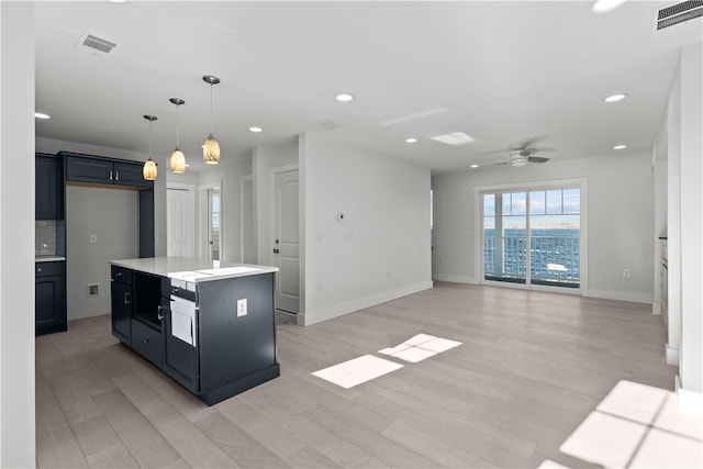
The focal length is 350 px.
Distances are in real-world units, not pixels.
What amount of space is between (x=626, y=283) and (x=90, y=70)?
7.77 metres

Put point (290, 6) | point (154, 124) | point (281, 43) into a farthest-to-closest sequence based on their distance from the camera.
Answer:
point (154, 124) > point (281, 43) > point (290, 6)

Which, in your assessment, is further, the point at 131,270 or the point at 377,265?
the point at 377,265

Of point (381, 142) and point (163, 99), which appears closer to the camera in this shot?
point (163, 99)

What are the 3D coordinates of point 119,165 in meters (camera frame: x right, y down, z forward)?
(-3.23, -0.96, 4.91)

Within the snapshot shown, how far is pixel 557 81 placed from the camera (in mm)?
3035

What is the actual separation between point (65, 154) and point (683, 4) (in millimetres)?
5969

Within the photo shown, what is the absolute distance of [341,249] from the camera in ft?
17.2

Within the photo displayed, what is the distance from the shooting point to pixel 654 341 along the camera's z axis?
3926 mm

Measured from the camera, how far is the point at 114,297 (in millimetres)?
3914

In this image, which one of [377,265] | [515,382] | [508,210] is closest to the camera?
[515,382]

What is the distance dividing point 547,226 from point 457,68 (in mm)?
5273

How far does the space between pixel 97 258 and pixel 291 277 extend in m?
2.86

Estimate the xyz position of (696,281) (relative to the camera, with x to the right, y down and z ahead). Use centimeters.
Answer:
(240, 33, 245)

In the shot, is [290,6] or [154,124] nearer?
[290,6]

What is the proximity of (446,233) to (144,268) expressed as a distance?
6.47 m

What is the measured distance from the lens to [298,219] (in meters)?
5.16

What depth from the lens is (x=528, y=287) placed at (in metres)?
7.14

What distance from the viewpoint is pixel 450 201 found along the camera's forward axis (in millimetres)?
8102

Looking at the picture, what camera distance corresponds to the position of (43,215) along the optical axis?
435 centimetres

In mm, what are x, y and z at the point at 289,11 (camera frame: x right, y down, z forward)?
(-357, -1284, 2037)

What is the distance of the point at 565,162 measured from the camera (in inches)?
259

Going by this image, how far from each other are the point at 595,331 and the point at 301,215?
394 cm
